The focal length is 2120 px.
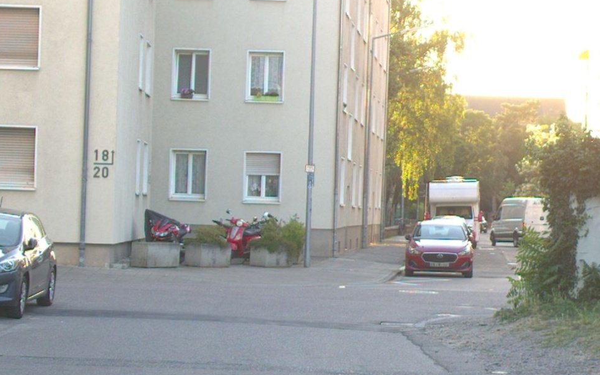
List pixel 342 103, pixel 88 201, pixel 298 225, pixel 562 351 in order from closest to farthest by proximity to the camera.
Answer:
1. pixel 562 351
2. pixel 88 201
3. pixel 298 225
4. pixel 342 103

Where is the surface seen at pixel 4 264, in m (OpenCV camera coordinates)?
(-3.68, 0.96, 26.54)

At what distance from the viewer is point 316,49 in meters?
65.6

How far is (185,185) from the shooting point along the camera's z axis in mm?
65874

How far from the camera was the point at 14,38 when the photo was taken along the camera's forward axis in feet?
162

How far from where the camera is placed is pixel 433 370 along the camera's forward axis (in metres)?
22.4

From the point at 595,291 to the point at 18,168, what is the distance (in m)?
21.4

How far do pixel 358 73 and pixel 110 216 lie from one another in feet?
61.0

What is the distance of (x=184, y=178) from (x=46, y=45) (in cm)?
1685

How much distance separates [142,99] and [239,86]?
49.6 ft

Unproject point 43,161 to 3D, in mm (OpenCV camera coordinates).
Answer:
(-5954, -595, 49457)

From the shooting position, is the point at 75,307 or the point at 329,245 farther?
the point at 329,245

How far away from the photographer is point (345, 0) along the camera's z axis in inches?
2578

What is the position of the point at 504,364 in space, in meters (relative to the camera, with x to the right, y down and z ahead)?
(2.25, 1.93, 23.29)

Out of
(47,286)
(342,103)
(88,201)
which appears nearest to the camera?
(47,286)

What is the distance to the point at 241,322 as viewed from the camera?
30.2m

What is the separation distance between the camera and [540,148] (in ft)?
105

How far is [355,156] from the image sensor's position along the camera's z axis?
66.1 metres

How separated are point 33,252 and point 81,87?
19.8 m

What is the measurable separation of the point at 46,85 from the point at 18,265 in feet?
66.4

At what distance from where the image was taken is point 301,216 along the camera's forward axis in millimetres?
65548

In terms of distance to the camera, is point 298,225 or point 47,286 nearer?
point 47,286

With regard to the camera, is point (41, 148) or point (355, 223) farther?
point (355, 223)
